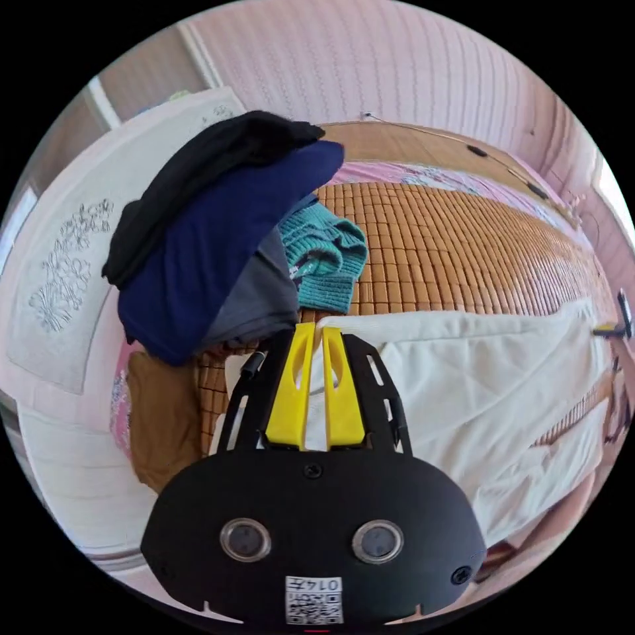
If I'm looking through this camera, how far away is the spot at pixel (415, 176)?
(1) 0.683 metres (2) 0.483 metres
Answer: (2) 0.483 metres
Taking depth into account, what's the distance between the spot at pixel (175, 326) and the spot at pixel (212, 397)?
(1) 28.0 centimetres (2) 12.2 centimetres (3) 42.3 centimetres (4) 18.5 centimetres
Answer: (4) 18.5 centimetres
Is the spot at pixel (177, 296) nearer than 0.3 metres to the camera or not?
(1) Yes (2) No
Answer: (1) Yes
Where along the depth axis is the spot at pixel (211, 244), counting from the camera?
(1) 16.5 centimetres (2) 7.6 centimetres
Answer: (1) 16.5 centimetres
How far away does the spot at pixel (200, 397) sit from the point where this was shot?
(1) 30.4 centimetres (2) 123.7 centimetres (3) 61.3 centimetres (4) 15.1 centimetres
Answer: (1) 30.4 centimetres
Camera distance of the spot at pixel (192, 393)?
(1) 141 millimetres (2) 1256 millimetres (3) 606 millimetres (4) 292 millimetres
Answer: (4) 292 millimetres
